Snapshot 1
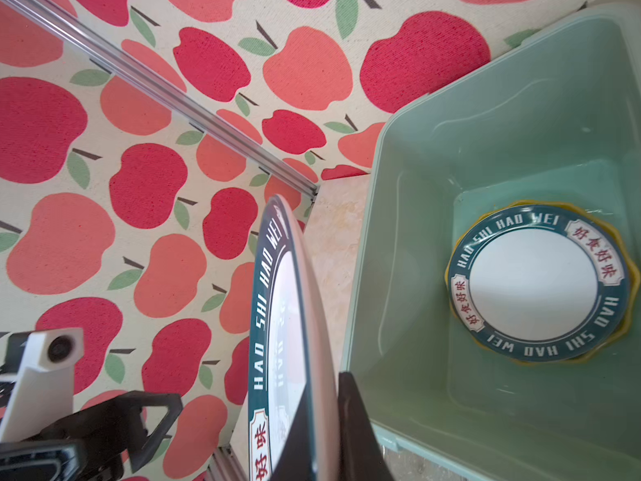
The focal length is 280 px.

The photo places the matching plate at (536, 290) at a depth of 32.9 centimetres.
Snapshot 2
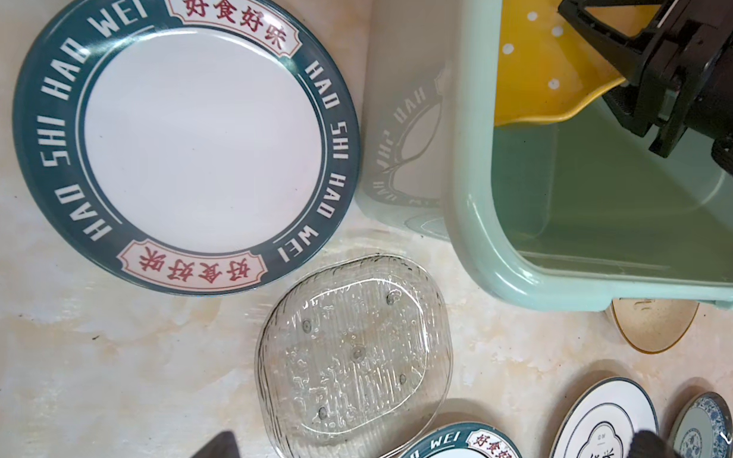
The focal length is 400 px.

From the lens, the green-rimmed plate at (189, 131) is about 27.4 centimetres away.
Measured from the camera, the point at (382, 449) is 32.6 centimetres away.
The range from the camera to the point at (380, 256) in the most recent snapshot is 30.5 centimetres.
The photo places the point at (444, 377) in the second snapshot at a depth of 33.4 centimetres.
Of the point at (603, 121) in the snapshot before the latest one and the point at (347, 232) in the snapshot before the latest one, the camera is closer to the point at (603, 121) in the snapshot before the latest one.
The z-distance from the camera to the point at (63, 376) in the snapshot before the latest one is 26.7 centimetres.
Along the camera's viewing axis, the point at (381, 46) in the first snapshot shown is 37.0 centimetres out.
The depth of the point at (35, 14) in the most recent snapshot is 25.2 centimetres.
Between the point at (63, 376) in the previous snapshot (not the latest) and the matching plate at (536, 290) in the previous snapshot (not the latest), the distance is 50.8 centimetres.
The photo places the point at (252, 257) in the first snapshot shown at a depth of 80.3 centimetres.
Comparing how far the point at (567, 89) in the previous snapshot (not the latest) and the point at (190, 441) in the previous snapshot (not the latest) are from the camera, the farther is the point at (190, 441) in the previous snapshot (not the latest).
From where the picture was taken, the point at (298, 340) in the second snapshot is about 30.3 centimetres away.
